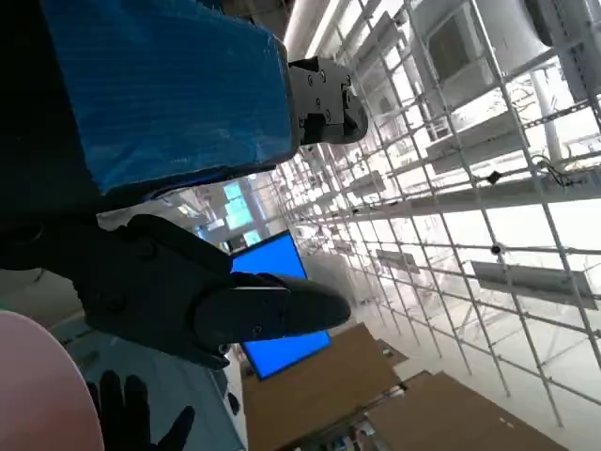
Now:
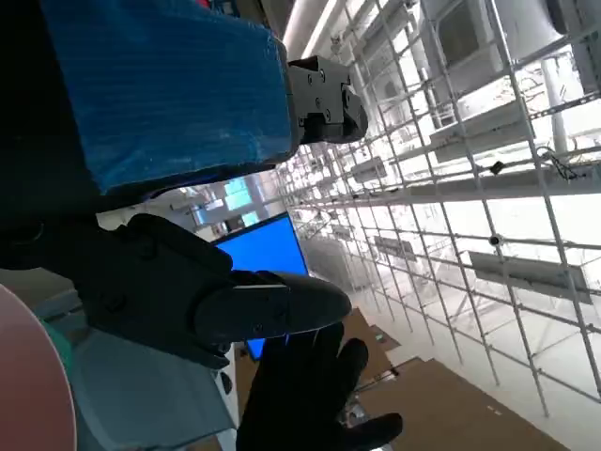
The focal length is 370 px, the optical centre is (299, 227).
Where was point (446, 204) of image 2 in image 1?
[446, 215]
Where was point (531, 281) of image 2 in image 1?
[535, 289]
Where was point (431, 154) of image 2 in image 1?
[428, 166]
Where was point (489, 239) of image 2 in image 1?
[491, 248]
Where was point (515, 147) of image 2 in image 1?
[510, 157]
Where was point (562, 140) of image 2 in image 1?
[557, 148]
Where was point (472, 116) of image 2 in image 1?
[466, 127]
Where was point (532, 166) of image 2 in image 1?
[529, 175]
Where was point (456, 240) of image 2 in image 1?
[458, 250]
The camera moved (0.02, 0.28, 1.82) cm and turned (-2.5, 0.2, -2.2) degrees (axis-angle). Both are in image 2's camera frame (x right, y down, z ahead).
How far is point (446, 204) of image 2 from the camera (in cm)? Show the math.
In image 1: (446, 215)
Lens distortion: small
Without the rotation = (446, 215) rotated by (2.5, -0.2, 2.2) degrees = (445, 204)
Parallax in x = 445 - 446 = -1 px, too small to triangulate
Estimated depth ≈ 382.4 cm
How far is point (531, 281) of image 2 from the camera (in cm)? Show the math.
In image 1: (535, 289)
Lens distortion: small
Without the rotation = (535, 289) rotated by (2.5, -0.2, 2.2) degrees = (529, 281)
Parallax in x = 529 - 531 = -2 px, too small to triangulate
Estimated depth ≈ 313.6 cm
